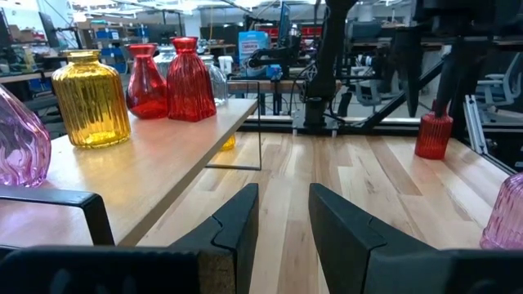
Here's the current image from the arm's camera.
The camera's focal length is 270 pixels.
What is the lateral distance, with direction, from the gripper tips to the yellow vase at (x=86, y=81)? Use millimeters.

For the yellow vase at (x=86, y=81): 178 millimeters to the left.

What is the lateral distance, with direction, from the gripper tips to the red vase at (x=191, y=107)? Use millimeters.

For the red vase at (x=191, y=107): 109 millimeters to the left.

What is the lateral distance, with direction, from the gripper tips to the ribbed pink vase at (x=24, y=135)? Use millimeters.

For the ribbed pink vase at (x=24, y=135): 183 millimeters to the left.

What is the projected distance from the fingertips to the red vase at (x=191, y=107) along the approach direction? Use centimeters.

26 centimeters.

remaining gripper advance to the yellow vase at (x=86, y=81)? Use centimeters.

I'd say 16 centimeters.

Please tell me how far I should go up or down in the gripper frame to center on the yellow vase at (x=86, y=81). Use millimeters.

For the arm to point straight at the yellow vase at (x=86, y=81), its up/down shift in gripper coordinates is 31 millimeters up.

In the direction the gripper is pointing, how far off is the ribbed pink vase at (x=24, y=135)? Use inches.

3 inches ahead.

